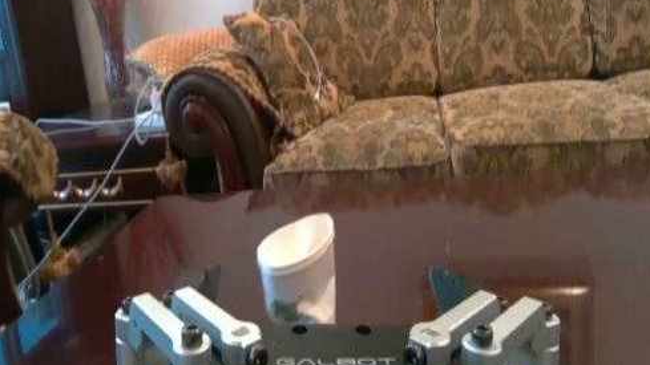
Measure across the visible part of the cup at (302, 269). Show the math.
True size ≈ 6.7 cm
Endpoints: (260, 271), (335, 268)
Size in the image = √((335 - 260)² + (271 - 268)²) = 75 px
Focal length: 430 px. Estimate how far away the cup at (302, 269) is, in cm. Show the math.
Depth = focal length × true size / size in the image = 430 × 6.7 / 75 = 38.4 cm
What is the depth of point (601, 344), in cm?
36.2
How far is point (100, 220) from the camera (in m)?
1.528
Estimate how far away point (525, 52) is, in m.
1.527
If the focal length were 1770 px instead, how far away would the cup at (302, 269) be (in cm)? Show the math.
Depth = focal length × true size / size in the image = 1770 × 6.7 / 75 = 158.1 cm
